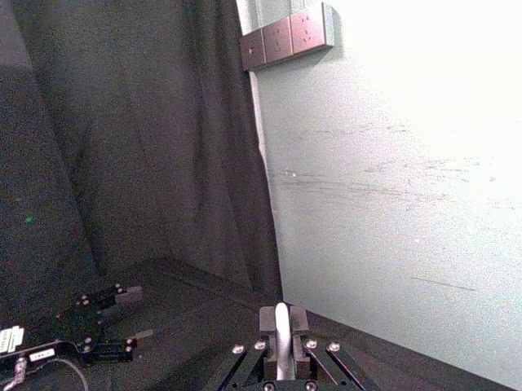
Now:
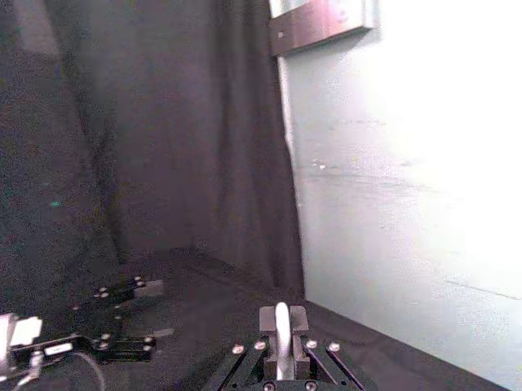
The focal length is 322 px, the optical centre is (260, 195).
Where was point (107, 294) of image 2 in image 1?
[88, 301]
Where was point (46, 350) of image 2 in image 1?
[30, 356]
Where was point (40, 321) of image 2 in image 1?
[22, 330]
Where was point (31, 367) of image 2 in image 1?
[16, 373]
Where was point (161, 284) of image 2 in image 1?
[140, 291]
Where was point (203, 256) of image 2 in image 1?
[182, 264]
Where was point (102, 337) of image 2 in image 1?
[85, 341]
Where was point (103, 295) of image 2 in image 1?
[85, 302]
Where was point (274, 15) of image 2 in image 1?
[244, 33]
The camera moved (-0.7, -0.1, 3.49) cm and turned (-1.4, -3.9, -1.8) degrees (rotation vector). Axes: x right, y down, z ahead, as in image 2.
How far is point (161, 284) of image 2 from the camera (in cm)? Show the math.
In image 1: (140, 291)
Lens distortion: small
With the camera's turn undone = (140, 291) rotated by (1.4, 3.9, 1.8) degrees = (162, 277)
Disparity in y = 277 − 284 = -7 px, too small to triangulate
Estimated depth ≈ 41.1 cm
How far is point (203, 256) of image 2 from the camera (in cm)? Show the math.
In image 1: (182, 264)
Lens distortion: small
With the camera's turn undone = (182, 264) rotated by (1.4, 3.9, 1.8) degrees = (203, 253)
Disparity in y = 253 − 256 = -3 px, too small to triangulate
Estimated depth ≈ 80.8 cm
